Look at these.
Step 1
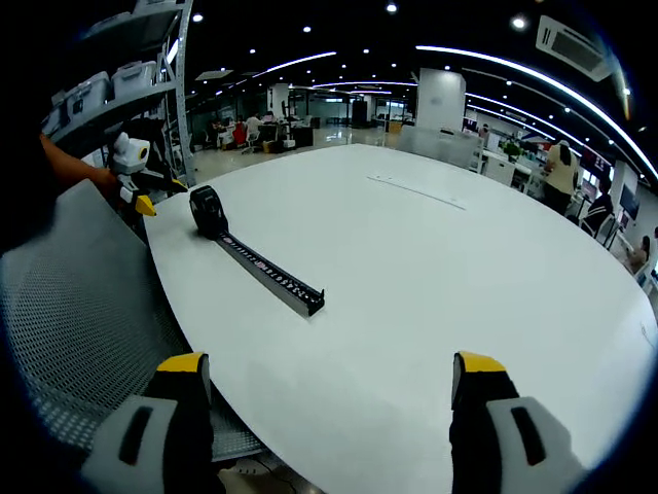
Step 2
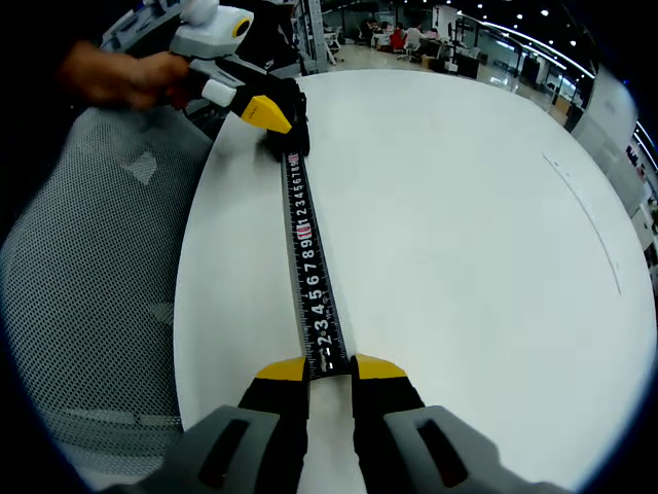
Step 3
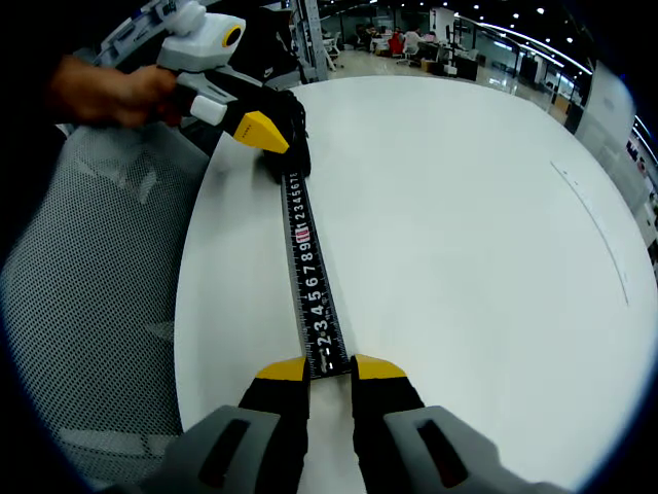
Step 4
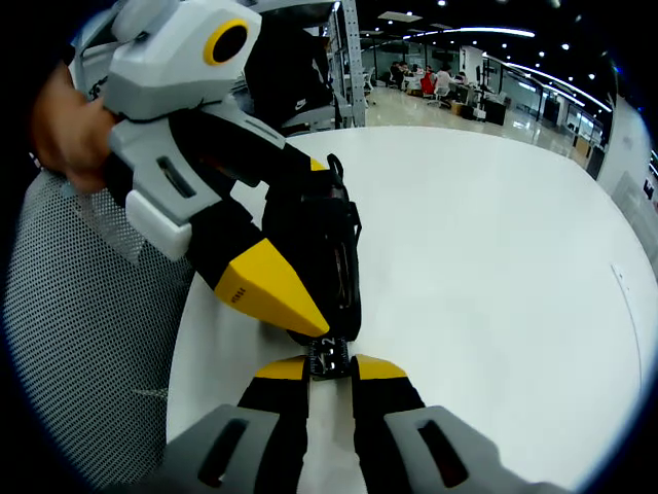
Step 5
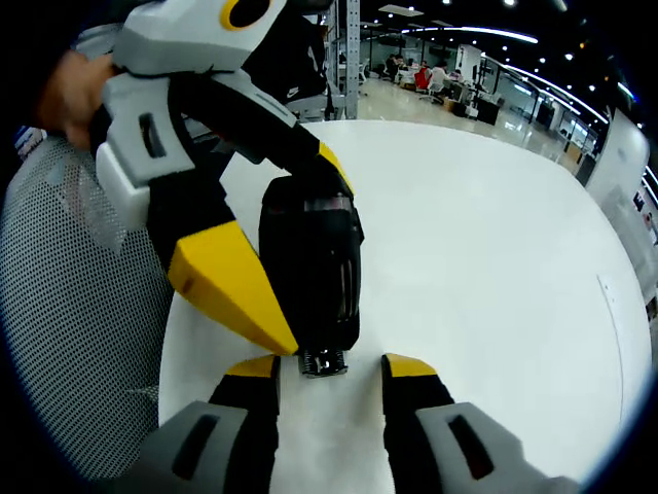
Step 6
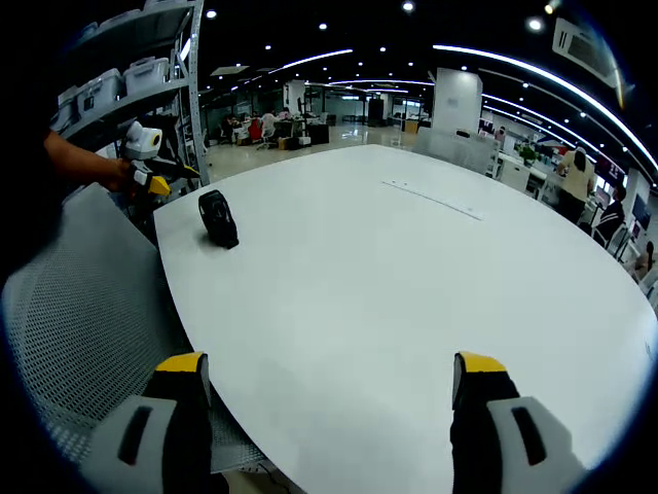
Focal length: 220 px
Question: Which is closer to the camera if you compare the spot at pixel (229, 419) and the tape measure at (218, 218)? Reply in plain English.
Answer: Looks like the spot at pixel (229, 419).

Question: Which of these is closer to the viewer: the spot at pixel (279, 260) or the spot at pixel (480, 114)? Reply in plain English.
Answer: The spot at pixel (279, 260) is nearer the lens.

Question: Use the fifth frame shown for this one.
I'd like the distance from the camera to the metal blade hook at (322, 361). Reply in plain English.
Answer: 114 mm or so.

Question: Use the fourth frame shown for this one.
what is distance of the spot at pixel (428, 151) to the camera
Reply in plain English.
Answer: The spot at pixel (428, 151) sits about 307 mm away.

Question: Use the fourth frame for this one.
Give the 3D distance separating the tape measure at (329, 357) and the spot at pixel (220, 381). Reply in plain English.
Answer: Estimated: 82 mm.

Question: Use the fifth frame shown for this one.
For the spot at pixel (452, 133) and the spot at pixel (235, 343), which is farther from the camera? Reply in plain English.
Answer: Probably the spot at pixel (452, 133).

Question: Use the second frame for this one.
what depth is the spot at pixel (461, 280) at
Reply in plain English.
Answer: 145 mm or so.

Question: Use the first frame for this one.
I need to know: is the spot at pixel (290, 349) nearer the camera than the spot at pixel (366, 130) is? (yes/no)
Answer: Yes.

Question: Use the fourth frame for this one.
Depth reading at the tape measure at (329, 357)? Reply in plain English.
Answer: About 112 mm from the camera.

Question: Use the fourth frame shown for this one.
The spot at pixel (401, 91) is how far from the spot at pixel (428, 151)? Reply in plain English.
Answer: I'd say 5514 mm.

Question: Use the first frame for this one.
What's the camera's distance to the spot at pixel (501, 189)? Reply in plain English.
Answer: About 678 mm.

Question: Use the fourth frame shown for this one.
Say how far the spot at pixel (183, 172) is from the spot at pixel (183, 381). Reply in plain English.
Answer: Estimated: 149 mm.

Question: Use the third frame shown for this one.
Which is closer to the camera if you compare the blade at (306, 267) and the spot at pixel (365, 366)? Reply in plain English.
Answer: The spot at pixel (365, 366) is closer to the camera.

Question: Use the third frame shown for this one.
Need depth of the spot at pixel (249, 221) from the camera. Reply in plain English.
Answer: Somewhere near 197 mm.

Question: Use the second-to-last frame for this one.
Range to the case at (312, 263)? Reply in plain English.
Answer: The depth is 85 mm.

